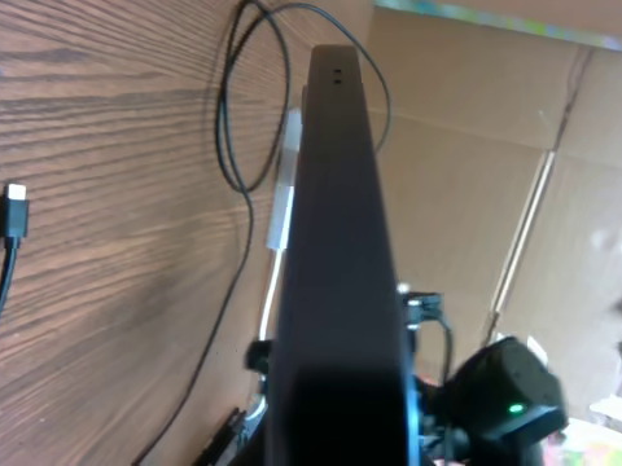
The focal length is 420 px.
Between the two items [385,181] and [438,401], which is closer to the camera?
[438,401]

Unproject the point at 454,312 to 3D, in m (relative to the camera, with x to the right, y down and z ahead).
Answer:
(0.339, 0.188, 0.970)

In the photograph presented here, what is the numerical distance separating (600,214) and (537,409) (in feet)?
2.342

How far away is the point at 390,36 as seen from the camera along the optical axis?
894 millimetres

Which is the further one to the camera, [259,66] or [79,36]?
[259,66]

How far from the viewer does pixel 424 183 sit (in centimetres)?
93.1

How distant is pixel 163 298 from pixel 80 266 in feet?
0.388

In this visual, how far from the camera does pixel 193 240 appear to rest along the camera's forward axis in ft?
1.387

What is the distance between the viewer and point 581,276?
86.8 cm

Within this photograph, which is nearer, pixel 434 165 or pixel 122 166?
pixel 122 166

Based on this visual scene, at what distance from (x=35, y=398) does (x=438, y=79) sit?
866mm

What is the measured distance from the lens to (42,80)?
227 mm

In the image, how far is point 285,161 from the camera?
589 mm

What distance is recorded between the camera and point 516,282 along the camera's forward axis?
35.92 inches

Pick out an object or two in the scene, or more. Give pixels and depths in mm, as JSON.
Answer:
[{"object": "phone", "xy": [341, 246], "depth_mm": 66}]

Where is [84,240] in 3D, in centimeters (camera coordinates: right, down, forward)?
(-14.7, 0.5, 28.5)

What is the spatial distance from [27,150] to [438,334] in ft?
3.006

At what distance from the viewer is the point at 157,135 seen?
12.84 inches
